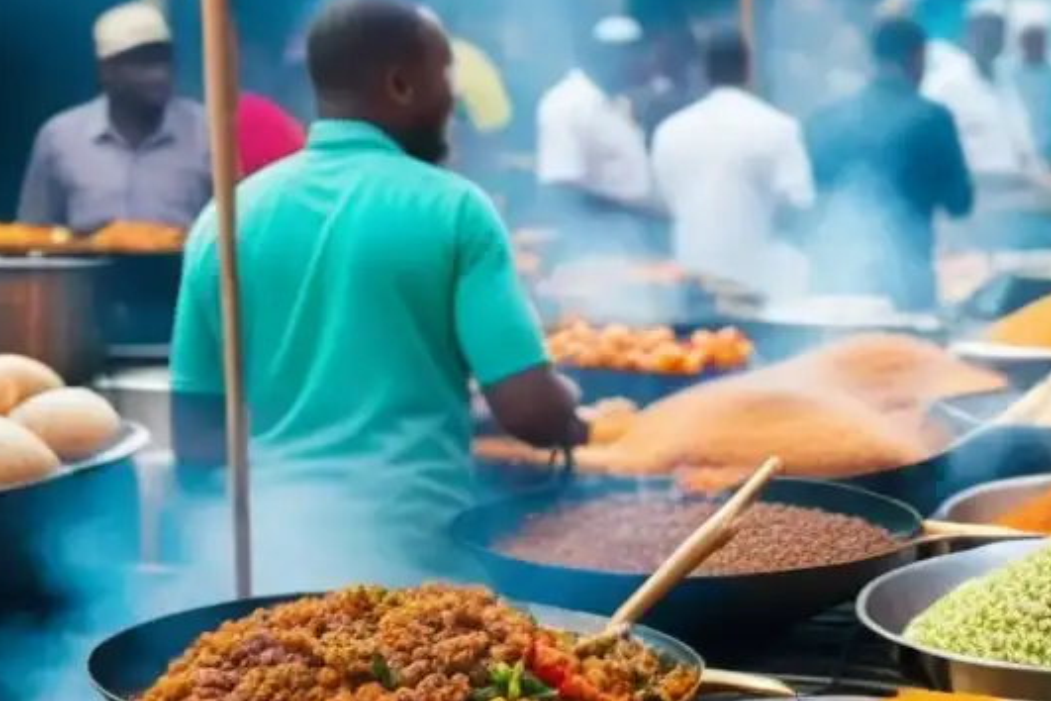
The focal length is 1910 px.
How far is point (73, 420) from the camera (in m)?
2.81
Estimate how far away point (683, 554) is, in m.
2.22
